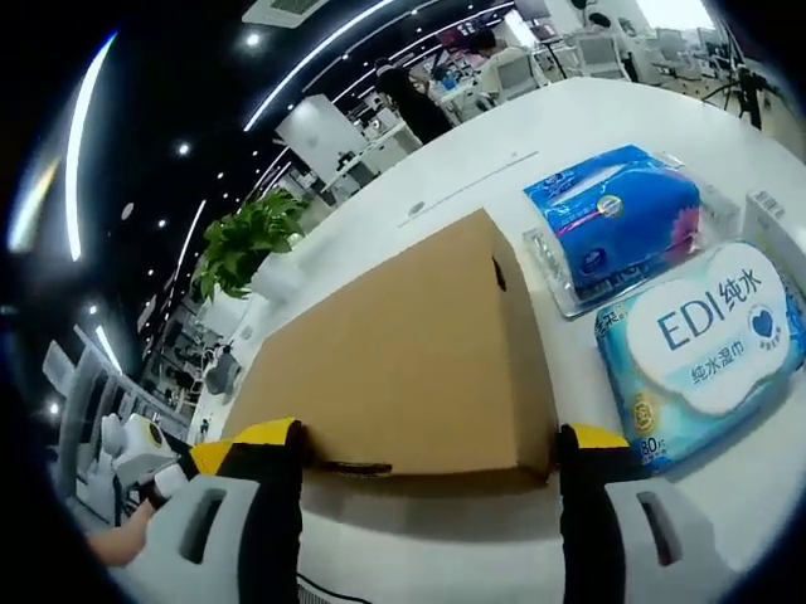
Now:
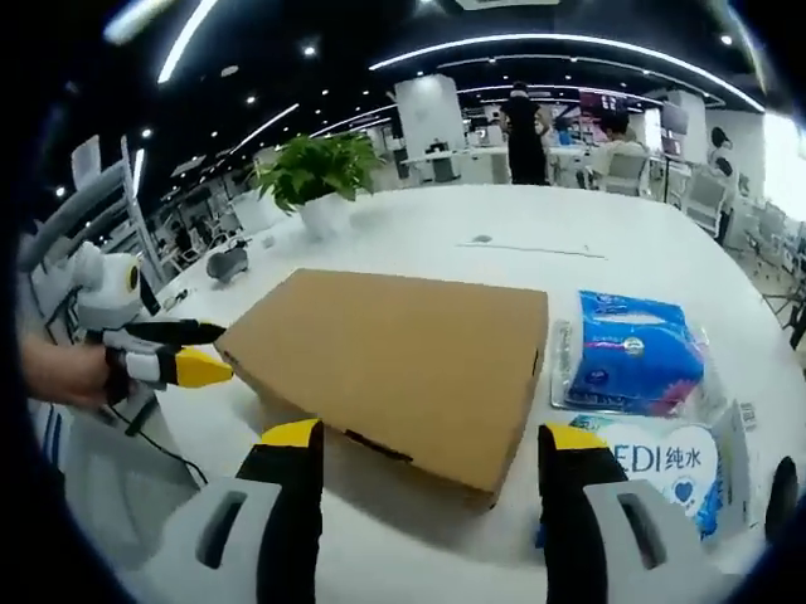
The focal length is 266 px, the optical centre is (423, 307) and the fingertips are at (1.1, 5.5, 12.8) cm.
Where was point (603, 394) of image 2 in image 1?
[613, 274]
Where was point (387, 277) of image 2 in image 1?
[339, 291]
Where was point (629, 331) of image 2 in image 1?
[596, 194]
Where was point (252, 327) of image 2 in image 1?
[244, 406]
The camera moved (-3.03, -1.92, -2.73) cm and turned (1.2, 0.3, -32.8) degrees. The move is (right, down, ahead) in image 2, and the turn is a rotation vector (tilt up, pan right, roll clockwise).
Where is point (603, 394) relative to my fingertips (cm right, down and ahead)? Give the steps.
Same point in image 1: (613, 274)
Lens distortion: too large to triangulate
Depth ≈ 18.6 cm
Right of the camera ≈ 15.9 cm
Down from the camera ≈ 7.7 cm
From the fingertips = (right, down, depth) - fingertips = (15.9, 7.7, 18.6) - (1.1, 5.5, 12.8) = (14.8, 2.2, 5.8) cm
Between the fingers? no
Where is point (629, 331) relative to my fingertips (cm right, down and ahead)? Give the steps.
Same point in image 1: (596, 194)
Lens distortion: too large to triangulate
Depth ≈ 17.6 cm
Right of the camera ≈ 17.5 cm
Down from the camera ≈ 2.0 cm
From the fingertips = (right, down, depth) - fingertips = (17.5, 2.0, 17.6) - (1.1, 5.5, 12.8) = (16.4, -3.5, 4.8) cm
Between the fingers? no
